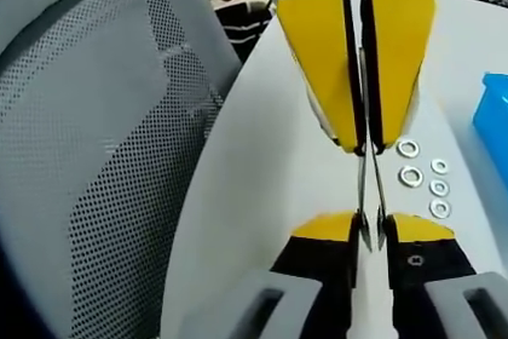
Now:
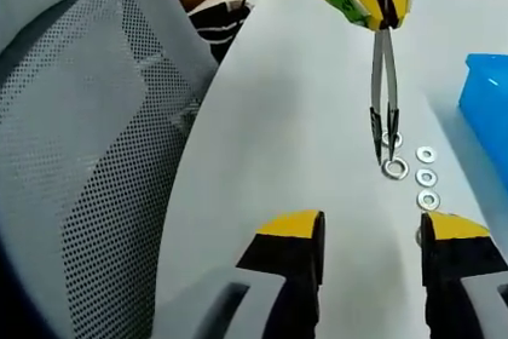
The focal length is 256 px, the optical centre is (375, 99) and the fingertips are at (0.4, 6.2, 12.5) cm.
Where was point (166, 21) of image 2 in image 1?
[193, 15]
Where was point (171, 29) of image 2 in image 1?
[197, 23]
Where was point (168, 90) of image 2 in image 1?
[190, 83]
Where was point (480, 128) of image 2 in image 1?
[492, 145]
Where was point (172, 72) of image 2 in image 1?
[195, 65]
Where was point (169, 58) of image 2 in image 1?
[193, 51]
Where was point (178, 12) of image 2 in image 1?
[205, 7]
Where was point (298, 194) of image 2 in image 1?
[317, 196]
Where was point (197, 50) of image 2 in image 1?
[222, 46]
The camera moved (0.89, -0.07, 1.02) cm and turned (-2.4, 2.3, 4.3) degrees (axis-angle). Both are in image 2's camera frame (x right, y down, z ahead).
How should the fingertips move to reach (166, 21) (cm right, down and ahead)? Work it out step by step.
In image 1: (193, 15)
Lens distortion: too large to triangulate
Depth by eye ~ 18.5 cm
Right of the camera ~ -21.2 cm
Down from the camera ~ -7.9 cm
From the fingertips = (right, down, depth) - fingertips = (-21.2, -7.9, 18.5) - (0.4, 6.2, 12.5) = (-21.6, -14.1, 6.0) cm
If I closed now, would that point be between the fingertips? no
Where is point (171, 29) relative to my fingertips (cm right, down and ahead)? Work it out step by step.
In image 1: (197, 23)
Lens distortion: too large to triangulate
Depth by eye ~ 19.2 cm
Right of the camera ~ -20.9 cm
Down from the camera ~ -7.1 cm
From the fingertips = (right, down, depth) - fingertips = (-20.9, -7.1, 19.2) - (0.4, 6.2, 12.5) = (-21.3, -13.3, 6.7) cm
If I closed now, would that point be between the fingertips? no
